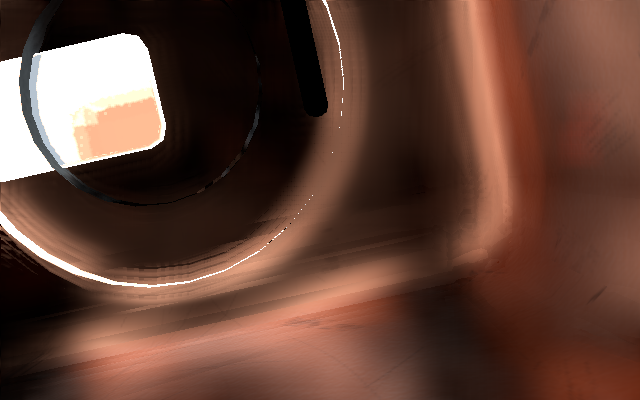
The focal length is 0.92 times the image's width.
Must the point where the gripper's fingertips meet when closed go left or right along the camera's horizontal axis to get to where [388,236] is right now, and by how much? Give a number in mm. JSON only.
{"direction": "right", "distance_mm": 19}

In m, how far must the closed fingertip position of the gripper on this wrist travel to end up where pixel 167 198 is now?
0.10

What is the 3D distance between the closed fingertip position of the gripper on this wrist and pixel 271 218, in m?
0.10

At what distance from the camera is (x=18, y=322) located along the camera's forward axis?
0.06 m

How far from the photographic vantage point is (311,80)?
0.06 m

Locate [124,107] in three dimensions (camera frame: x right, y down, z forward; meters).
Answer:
(-0.020, -0.010, 0.061)

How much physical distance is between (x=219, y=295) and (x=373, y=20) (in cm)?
3.2

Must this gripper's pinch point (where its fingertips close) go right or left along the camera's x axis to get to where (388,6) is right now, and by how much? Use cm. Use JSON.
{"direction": "right", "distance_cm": 1.9}

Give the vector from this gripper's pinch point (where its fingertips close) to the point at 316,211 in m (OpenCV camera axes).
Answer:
(0.011, -0.002, -0.097)

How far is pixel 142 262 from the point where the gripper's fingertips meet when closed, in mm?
97

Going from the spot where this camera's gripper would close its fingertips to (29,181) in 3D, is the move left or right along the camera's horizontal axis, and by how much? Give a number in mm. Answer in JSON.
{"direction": "left", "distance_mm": 19}

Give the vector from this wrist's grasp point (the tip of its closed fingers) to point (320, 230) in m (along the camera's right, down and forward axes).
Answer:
(0.012, 0.000, -0.097)

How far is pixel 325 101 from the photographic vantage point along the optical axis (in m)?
0.06

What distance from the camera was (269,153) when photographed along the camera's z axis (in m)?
0.06

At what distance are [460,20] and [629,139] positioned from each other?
0.03 m

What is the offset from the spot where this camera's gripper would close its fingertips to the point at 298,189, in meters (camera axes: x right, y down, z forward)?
(0.010, -0.005, -0.097)
